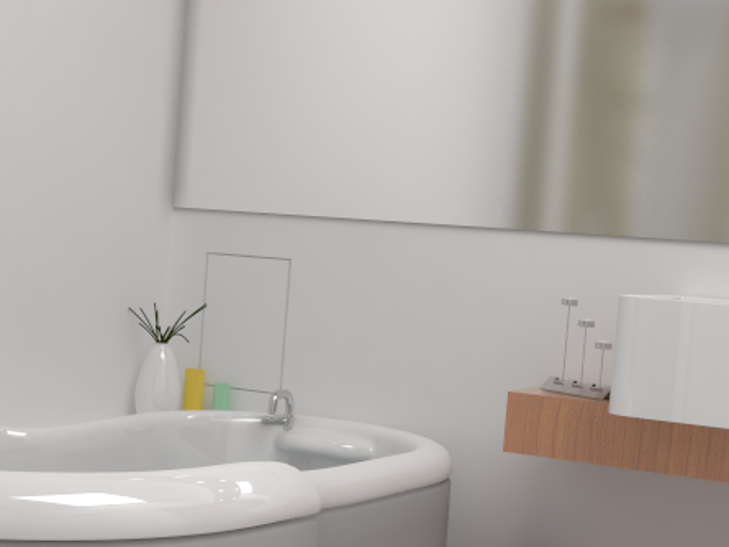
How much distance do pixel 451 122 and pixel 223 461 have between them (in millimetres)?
943

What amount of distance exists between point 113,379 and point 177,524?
5.45 ft

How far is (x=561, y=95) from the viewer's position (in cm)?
327

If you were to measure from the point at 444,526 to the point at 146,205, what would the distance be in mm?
1122

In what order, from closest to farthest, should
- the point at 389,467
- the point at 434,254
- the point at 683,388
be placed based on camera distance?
the point at 683,388
the point at 389,467
the point at 434,254

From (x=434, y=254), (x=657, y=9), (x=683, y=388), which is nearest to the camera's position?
(x=683, y=388)

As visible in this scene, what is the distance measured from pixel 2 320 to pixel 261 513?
1280 mm

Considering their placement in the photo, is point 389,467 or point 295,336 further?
point 295,336

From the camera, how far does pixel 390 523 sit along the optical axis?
277 centimetres

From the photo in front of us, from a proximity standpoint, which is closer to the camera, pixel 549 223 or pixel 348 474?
pixel 348 474

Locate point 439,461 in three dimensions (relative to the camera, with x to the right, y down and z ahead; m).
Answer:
(0.15, 0.39, 2.99)

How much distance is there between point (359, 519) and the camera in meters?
2.66

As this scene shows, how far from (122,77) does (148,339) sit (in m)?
0.66

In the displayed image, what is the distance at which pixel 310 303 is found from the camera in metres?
3.52

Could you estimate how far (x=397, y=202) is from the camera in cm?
342

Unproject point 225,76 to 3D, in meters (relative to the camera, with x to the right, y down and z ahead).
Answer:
(-0.35, -0.49, 3.62)

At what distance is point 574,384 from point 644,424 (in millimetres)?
225

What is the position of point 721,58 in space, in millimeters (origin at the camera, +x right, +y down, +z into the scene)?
(749, -452, 3130)

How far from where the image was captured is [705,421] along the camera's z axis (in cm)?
259

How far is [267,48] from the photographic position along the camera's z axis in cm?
357

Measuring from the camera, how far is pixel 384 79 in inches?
136

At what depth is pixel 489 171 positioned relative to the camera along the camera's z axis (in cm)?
333

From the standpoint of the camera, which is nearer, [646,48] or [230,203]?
[646,48]
